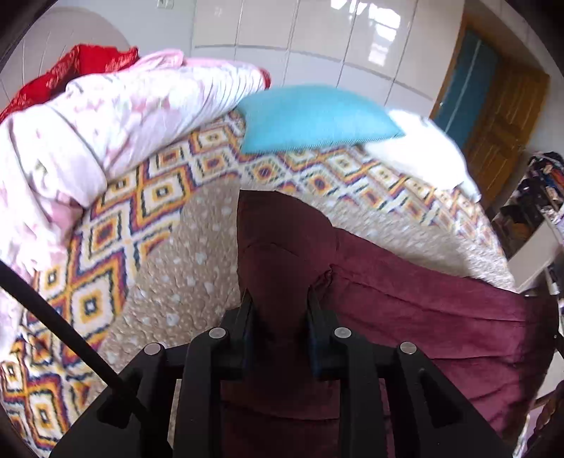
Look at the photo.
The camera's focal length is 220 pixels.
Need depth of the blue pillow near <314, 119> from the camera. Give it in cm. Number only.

45.5

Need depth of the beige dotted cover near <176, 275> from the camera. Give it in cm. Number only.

26.4

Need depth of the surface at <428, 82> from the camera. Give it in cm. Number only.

112.8

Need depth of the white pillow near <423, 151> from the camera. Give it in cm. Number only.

49.7

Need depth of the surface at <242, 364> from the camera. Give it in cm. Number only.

6.4

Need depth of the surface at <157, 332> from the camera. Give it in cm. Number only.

20.8

